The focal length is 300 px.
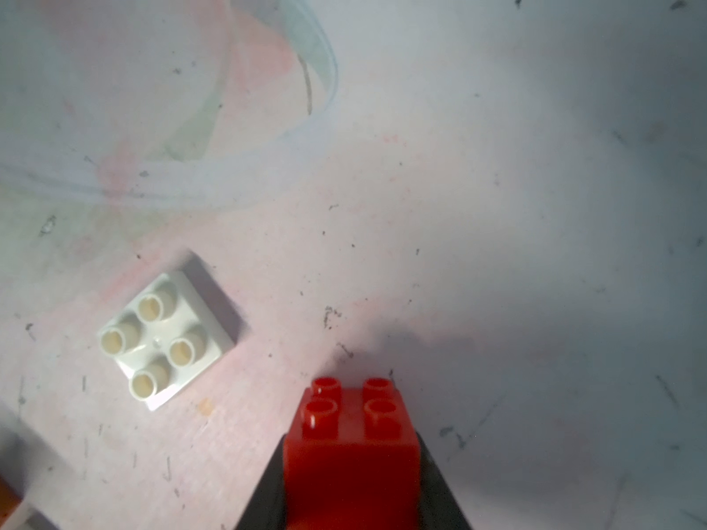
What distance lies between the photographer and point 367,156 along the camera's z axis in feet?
0.332

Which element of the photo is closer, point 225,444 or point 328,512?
point 328,512

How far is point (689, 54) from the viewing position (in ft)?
0.317

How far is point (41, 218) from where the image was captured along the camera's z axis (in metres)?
0.107

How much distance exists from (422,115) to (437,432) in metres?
0.099

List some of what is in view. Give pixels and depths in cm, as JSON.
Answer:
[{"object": "white square brick", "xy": [165, 335], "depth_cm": 10.2}, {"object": "red brick", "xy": [353, 441], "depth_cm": 6.7}]

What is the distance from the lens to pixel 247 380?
10.3 centimetres

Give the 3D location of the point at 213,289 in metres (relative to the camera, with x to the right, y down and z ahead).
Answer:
(-0.050, 0.008, 0.104)

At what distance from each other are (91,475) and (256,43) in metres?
0.158

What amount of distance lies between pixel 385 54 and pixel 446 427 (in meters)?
0.118

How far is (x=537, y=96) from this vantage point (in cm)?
9.9

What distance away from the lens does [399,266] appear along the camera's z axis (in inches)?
3.96

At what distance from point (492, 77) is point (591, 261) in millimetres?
64

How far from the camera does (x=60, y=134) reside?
0.351 feet

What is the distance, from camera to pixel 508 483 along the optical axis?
9.9 centimetres

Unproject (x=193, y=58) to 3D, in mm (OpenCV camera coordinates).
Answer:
(-55, -67, 104)
